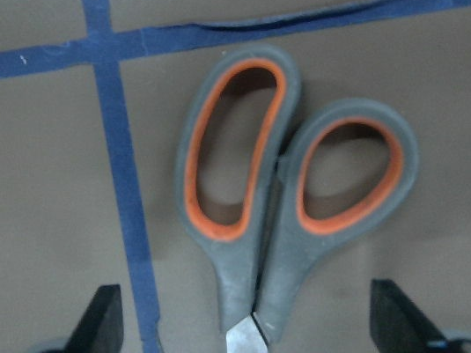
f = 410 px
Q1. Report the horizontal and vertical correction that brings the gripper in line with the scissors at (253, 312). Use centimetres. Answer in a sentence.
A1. Shift it 0.3 centimeters right and 0.5 centimeters down.

